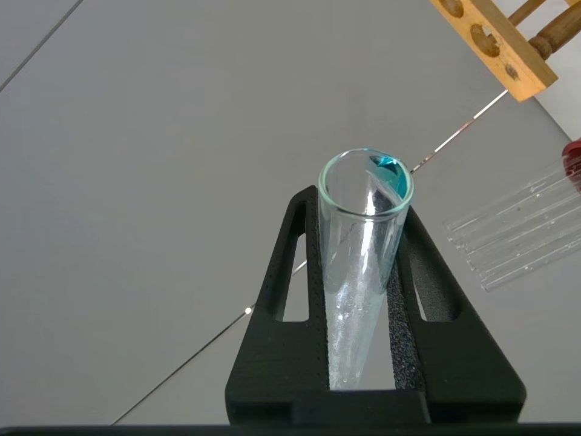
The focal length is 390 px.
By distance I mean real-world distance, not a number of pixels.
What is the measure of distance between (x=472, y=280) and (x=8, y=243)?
57.6 centimetres

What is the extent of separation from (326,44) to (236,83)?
0.358 feet

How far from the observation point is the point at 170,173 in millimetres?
474

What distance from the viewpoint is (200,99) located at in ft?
1.492

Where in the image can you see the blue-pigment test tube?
[360,242]

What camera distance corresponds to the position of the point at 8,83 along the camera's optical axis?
48.8 cm

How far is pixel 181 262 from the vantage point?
1.603 feet

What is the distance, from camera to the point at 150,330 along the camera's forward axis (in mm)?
510

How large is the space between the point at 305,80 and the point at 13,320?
0.492 metres

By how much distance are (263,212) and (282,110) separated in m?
0.118

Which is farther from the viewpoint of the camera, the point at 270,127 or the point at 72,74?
the point at 72,74

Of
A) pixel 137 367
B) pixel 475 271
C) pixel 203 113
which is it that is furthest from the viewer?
pixel 137 367

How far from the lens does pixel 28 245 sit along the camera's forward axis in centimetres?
52.0

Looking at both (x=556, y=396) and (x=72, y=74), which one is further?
(x=72, y=74)

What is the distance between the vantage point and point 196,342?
0.501 meters

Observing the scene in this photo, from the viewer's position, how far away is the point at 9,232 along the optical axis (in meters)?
0.522

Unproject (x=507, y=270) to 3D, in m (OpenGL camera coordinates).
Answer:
(0.241, -0.058, -0.416)

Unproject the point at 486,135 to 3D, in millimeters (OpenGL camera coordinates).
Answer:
(210, 88, -401)
